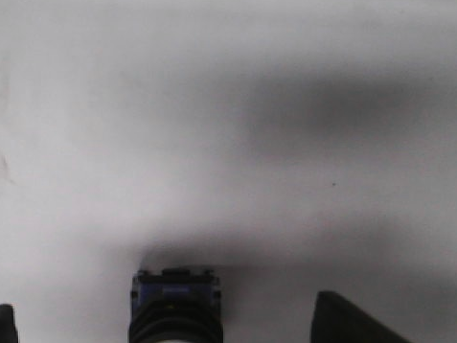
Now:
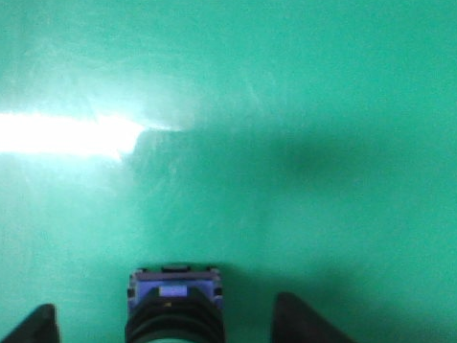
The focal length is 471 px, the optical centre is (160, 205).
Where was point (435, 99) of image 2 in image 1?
out of view
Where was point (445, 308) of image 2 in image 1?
out of view
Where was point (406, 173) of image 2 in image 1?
out of view
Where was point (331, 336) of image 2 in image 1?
on the gripper
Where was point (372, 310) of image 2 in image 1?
out of view
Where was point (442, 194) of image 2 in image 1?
out of view
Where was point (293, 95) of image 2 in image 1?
out of view
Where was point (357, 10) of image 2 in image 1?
out of view
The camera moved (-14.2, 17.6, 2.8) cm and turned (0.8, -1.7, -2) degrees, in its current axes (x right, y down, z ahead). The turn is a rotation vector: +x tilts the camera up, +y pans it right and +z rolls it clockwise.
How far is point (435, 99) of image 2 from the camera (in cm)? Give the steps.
Match in image 1: out of view, so can't triangulate
Depth ~ 16.4 cm
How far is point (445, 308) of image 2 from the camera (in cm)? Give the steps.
Match in image 1: out of view, so can't triangulate
Depth ~ 16.8 cm
